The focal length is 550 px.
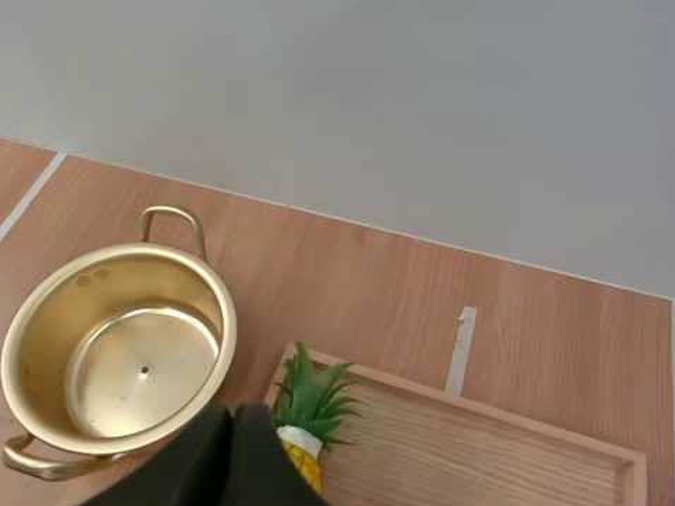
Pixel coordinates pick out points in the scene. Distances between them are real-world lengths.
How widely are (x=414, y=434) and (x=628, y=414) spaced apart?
6.41 inches

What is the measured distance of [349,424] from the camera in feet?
1.327

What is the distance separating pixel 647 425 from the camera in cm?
41.5

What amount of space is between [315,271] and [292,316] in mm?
50

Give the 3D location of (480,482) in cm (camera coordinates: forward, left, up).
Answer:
(38.1, -9.9, -16.0)

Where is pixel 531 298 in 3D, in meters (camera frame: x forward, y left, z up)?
(0.481, -0.165, -0.039)

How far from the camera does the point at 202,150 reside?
0.513m

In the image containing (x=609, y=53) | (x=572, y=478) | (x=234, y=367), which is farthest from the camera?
(x=234, y=367)

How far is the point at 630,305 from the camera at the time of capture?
0.476 m

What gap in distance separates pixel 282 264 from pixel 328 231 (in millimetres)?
55

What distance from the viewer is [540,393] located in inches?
16.92

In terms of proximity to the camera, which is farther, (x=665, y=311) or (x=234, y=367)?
(x=665, y=311)

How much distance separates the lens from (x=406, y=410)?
1.349ft

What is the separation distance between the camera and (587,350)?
0.452m

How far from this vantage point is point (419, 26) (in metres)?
0.344

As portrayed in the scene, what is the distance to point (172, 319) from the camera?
0.455m

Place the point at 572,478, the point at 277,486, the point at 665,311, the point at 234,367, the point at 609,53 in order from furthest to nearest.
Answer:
the point at 665,311, the point at 234,367, the point at 572,478, the point at 609,53, the point at 277,486

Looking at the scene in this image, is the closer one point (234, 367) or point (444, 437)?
point (444, 437)

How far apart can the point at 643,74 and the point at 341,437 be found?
11.82 inches

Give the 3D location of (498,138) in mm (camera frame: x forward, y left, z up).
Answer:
(397, -112, 80)

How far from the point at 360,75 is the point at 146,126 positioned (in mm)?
229

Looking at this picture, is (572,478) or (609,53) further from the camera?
(572,478)

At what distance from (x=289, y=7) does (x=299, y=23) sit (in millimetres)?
12
